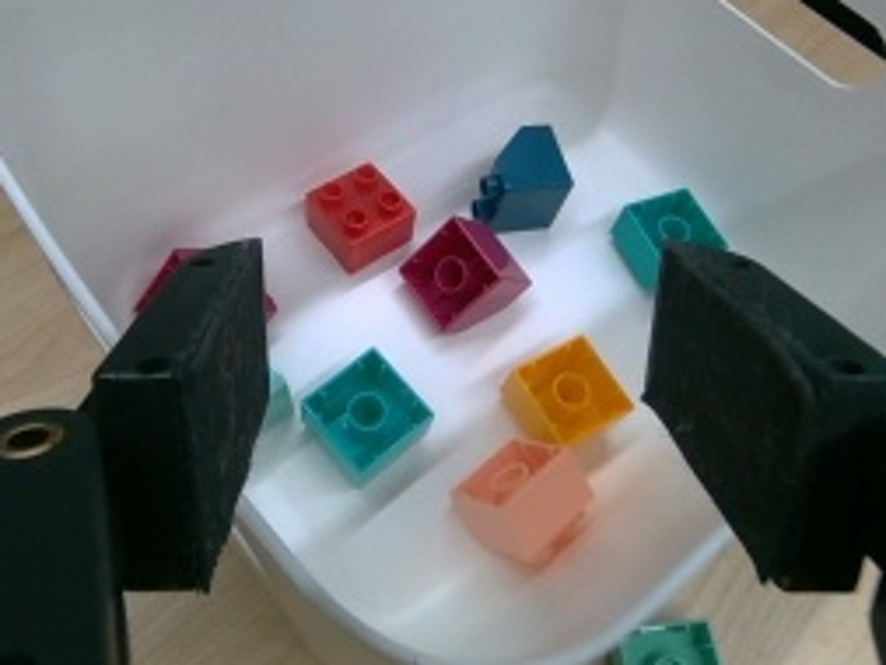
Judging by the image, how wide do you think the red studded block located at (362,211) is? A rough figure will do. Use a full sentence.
The true width of the red studded block located at (362,211) is 4 cm.
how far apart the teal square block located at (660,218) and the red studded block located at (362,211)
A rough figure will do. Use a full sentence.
Measured point to point, the teal square block located at (660,218) and the red studded block located at (362,211) are 12 cm apart.
